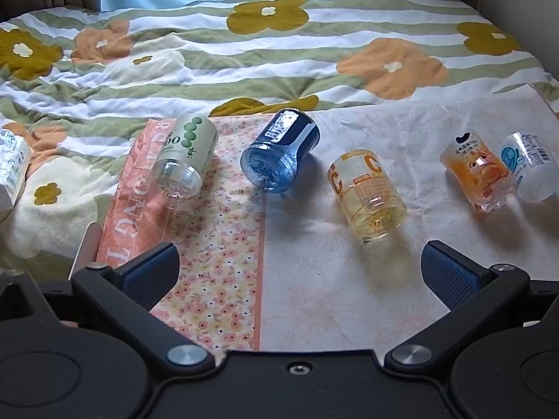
Query: Would shifting the green-dotted white cup at pixel [184, 156] to the left, in the camera's view, reduce its clearance from the blue cup at pixel [280, 150]?
Result: No
Query: Turn the picture a quarter turn counterclockwise: would the yellow cup at pixel [368, 195] be above or below the blue cup at pixel [280, 150]?
Result: Above
Query: Would a rightward swipe starting at the yellow cup at pixel [368, 195], as seen by the camera, head toward the green-dotted white cup at pixel [184, 156]?
Result: No
